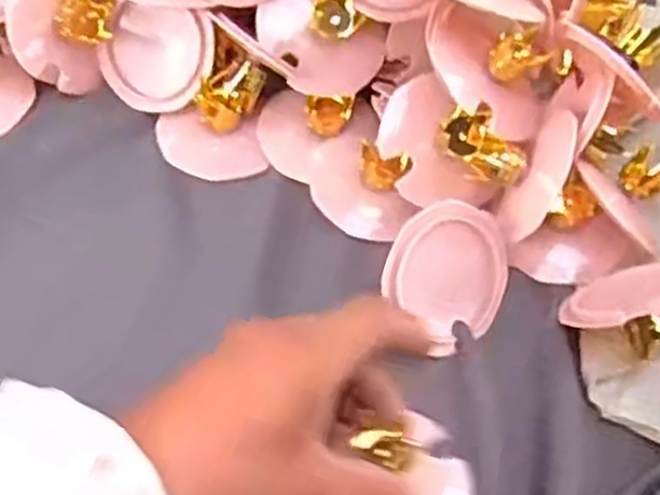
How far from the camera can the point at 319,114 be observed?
48.0 cm

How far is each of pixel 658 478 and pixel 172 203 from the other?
0.936 feet

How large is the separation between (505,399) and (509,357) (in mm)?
25

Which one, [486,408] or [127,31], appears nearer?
[486,408]

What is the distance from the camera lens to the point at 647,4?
0.498 meters

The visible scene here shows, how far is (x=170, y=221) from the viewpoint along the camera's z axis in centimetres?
44.6

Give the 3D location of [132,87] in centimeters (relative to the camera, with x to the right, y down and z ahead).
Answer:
(-11.8, -9.5, 49.3)

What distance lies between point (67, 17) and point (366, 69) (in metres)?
0.173

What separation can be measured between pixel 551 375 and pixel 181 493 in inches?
8.41

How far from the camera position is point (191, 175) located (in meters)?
0.471

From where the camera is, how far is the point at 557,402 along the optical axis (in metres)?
0.395

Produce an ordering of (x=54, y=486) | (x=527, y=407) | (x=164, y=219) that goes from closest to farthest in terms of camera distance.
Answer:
(x=54, y=486) → (x=527, y=407) → (x=164, y=219)

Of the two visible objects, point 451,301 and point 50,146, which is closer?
point 451,301

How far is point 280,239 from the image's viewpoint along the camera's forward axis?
1.459ft

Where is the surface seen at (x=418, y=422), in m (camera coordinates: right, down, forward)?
(0.040, 0.078, 0.363)

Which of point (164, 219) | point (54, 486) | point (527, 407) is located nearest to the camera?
point (54, 486)

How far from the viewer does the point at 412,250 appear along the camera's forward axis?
1.293 feet

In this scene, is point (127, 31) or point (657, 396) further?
point (127, 31)

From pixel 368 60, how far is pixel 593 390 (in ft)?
0.731

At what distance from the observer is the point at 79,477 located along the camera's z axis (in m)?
0.254

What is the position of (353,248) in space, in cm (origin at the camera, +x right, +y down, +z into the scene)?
(1.3, 0.1, 45.3)

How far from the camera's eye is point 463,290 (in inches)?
16.44

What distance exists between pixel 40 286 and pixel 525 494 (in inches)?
10.01
